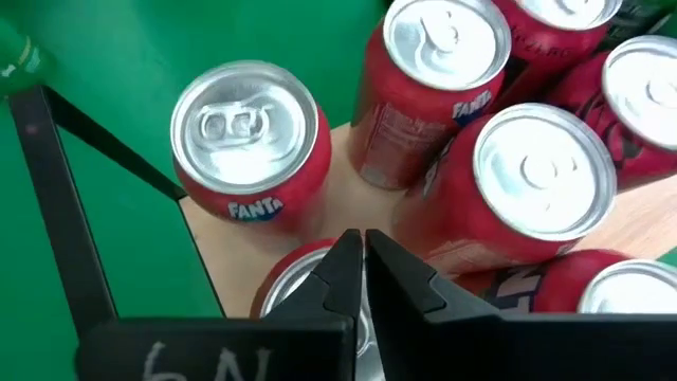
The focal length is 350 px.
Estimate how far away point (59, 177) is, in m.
0.105
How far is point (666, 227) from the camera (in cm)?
25.5
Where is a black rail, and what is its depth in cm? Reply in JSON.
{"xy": [58, 201], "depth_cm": 10.3}
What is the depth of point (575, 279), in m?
0.122
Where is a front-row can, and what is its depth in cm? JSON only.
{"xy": [245, 133], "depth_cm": 12.7}
